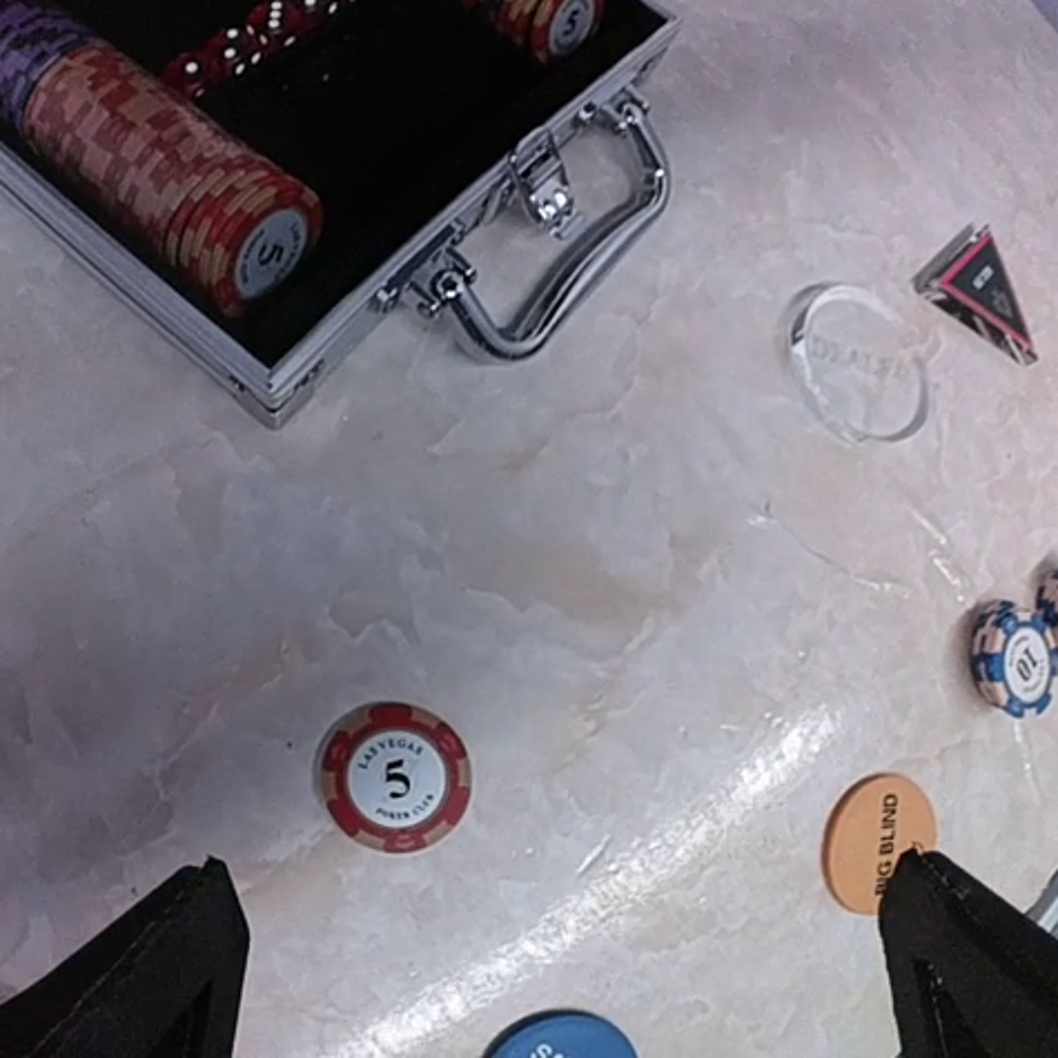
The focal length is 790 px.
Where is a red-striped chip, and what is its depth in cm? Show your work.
Pixel: (397, 780)
Endpoints: (321, 778), (471, 778)
Size in pixels = 471 − 321 = 150 px
Physical size ≈ 3.9 cm
Distance from the camera = focal length × physical size ÷ size in pixels = 790 × 3.9 ÷ 150 = 20.5 cm
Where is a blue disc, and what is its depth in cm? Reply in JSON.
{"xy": [551, 1030], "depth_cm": 19.1}
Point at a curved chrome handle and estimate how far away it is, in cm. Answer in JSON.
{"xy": [600, 246], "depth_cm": 23.6}
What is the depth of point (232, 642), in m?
0.192
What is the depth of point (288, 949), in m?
0.178
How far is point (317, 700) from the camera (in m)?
0.196
